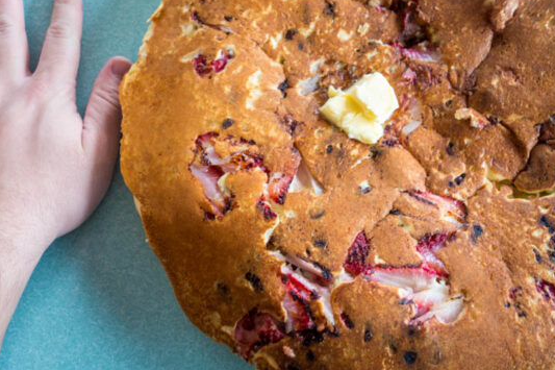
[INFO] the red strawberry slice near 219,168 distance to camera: 15.6 in.
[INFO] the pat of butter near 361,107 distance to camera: 15.4 in.
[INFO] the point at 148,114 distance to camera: 15.9 in.
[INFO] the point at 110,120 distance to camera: 18.5 in.
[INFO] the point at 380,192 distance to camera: 15.5 in.
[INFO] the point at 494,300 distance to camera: 15.0 in.
